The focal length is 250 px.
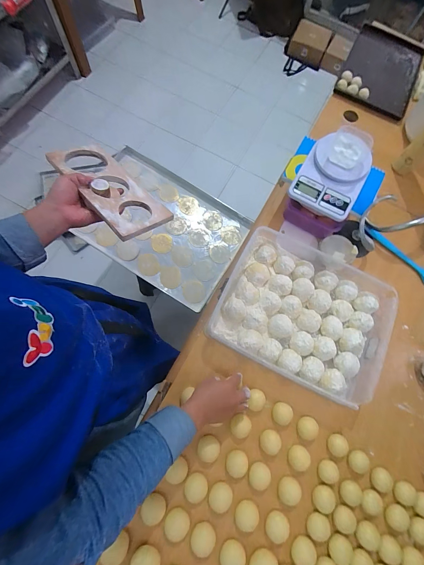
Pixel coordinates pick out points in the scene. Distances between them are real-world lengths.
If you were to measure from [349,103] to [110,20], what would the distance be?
1984 millimetres

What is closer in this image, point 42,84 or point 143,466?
point 143,466

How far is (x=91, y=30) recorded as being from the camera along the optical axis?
58.05 inches

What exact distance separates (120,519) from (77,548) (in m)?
0.050

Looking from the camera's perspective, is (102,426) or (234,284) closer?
(102,426)

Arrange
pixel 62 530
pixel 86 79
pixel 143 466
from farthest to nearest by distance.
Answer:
pixel 86 79
pixel 143 466
pixel 62 530

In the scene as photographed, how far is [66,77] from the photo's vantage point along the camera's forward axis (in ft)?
4.998

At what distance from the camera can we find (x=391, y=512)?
19.33 inches

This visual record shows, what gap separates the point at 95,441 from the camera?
0.384 meters

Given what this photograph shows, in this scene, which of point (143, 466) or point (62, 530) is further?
point (143, 466)

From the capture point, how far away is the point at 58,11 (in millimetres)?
1345

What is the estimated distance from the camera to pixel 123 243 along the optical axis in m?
0.887

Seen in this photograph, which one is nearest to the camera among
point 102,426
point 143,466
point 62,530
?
point 62,530

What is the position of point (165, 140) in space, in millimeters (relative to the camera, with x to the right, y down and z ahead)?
(-325, -995, 1734)

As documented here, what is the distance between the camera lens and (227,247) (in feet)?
3.061

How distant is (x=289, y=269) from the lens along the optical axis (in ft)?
1.966

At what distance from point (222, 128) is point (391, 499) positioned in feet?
6.972

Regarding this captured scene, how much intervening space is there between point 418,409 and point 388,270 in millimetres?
336

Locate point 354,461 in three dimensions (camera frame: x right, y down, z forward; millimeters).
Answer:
(294, 370, 511)

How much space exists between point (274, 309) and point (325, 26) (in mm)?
2489

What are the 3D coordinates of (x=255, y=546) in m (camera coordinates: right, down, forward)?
(0.082, 0.502, 0.470)

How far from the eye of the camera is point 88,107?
1619 mm

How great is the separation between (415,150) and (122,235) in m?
0.810
